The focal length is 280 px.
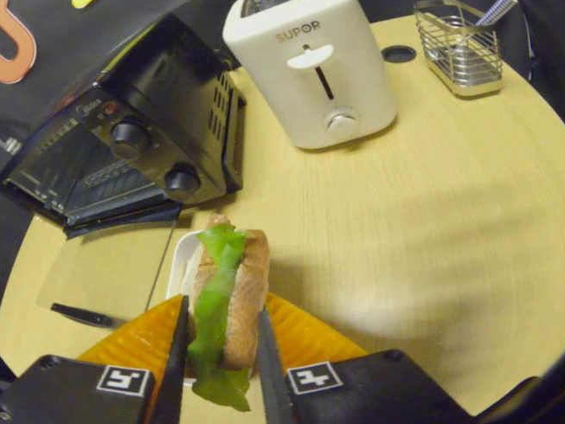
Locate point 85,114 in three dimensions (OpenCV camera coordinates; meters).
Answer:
(-0.152, -0.087, 0.165)

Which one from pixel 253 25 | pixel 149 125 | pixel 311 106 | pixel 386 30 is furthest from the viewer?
pixel 386 30

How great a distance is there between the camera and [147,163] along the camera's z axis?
22.8 cm

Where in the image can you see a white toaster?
(314,64)

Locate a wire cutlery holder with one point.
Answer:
(457, 48)

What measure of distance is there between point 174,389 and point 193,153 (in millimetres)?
209

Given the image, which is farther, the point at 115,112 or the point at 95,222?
the point at 95,222

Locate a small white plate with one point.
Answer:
[180, 266]

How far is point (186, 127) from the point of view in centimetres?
22.5

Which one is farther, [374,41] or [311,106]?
[311,106]

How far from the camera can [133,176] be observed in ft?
1.08

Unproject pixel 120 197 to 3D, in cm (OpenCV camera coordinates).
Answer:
(-21.2, -1.9, 32.3)

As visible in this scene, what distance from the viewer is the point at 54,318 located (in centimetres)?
34.1

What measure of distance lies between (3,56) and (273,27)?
87.9 cm

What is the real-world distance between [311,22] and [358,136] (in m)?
0.14

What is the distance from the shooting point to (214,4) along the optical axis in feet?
1.28

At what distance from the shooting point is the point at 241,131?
365 mm

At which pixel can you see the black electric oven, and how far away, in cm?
(138,130), 18.8 cm

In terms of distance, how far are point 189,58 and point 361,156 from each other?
228mm

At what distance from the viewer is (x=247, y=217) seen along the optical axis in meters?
0.28

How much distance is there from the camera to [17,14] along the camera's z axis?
0.845 ft
